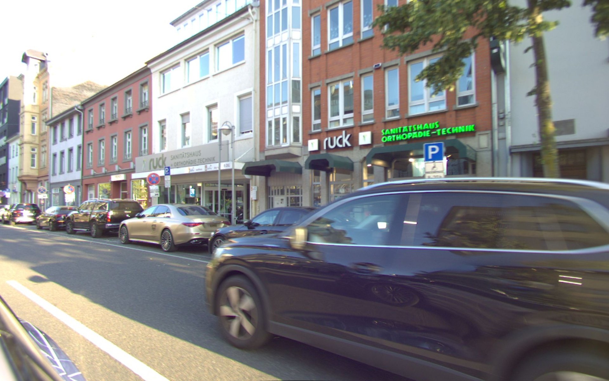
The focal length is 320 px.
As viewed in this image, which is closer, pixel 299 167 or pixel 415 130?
pixel 415 130

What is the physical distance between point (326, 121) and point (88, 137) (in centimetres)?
2404

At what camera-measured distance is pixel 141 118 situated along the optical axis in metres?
20.8

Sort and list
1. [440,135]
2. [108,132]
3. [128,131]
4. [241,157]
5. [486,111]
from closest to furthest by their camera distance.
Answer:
1. [486,111]
2. [440,135]
3. [241,157]
4. [128,131]
5. [108,132]

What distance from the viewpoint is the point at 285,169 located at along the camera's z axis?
1152cm

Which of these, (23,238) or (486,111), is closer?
(486,111)

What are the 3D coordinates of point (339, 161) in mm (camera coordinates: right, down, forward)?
(1281, -856, 10092)

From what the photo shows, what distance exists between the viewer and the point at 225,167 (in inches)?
523

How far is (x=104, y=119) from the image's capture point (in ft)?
82.1

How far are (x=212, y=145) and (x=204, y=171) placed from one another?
1196 millimetres

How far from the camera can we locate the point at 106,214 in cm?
1384

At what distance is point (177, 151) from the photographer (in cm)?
1801

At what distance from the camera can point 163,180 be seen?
576 inches

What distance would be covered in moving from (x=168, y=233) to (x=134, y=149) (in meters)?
14.0

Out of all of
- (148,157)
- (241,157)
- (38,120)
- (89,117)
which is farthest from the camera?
(38,120)

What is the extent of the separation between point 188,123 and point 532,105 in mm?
16293

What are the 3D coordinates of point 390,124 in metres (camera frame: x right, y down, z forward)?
(2.92, -2.02, 10.13)

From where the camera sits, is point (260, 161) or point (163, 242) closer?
point (163, 242)

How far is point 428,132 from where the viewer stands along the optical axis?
9207 millimetres

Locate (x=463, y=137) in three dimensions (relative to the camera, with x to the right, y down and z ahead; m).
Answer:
(4.52, -1.38, 8.72)

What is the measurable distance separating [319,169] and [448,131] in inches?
163

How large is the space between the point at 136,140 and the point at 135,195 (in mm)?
3662

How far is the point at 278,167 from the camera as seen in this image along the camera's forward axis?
1119 centimetres
